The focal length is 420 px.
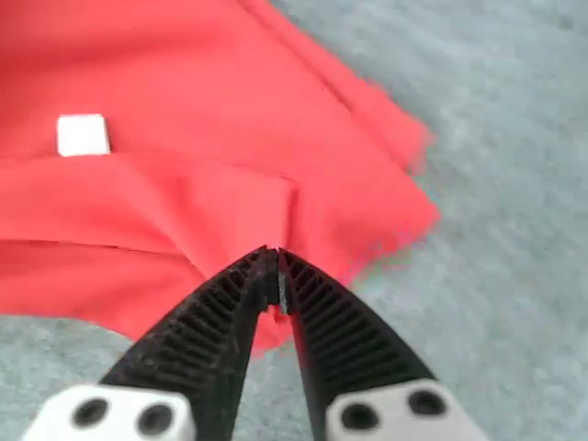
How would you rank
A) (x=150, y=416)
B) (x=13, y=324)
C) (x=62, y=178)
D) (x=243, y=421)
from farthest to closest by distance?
1. (x=243, y=421)
2. (x=13, y=324)
3. (x=62, y=178)
4. (x=150, y=416)

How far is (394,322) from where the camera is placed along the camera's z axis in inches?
8.23

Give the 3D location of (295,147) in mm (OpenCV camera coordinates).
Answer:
(3, -29, 181)

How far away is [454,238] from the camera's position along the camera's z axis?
19.8 centimetres

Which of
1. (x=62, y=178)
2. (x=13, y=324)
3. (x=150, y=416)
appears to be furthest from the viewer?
(x=13, y=324)

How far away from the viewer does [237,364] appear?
100 mm

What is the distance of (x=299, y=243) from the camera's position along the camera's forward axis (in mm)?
193

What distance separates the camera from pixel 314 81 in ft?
0.561

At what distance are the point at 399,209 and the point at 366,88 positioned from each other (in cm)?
5.6

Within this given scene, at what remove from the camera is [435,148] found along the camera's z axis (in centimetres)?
18.4

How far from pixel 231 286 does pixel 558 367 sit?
20.6 centimetres

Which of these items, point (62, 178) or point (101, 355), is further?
point (101, 355)

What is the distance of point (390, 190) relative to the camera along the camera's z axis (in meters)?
0.188

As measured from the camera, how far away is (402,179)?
0.612 ft

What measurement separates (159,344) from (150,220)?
0.099 m

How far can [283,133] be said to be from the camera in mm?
178

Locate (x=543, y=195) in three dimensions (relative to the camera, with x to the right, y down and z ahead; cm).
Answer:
(11.9, -0.9, 19.6)

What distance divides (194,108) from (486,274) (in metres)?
0.158

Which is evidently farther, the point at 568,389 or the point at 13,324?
the point at 568,389

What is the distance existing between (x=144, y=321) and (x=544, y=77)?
0.687 feet

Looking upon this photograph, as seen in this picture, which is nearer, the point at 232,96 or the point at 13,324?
the point at 232,96

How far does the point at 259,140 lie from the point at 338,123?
0.113ft

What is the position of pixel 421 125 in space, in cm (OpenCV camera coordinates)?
(5.7, -3.8, 18.0)
